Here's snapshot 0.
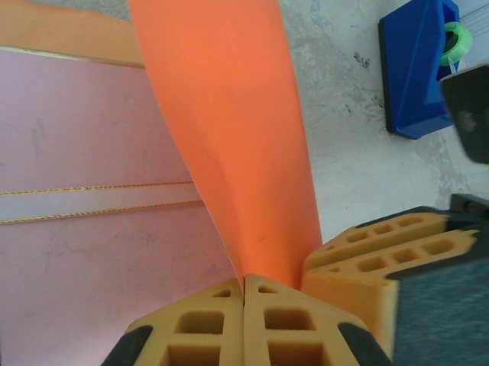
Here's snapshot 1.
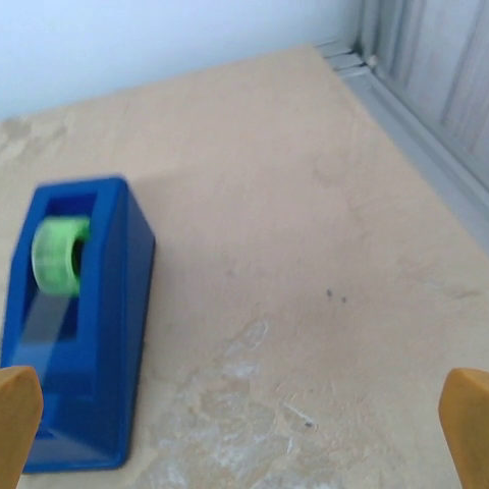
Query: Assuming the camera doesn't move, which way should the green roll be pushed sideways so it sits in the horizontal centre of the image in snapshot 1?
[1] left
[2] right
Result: [2] right
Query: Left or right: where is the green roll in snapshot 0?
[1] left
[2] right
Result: [2] right
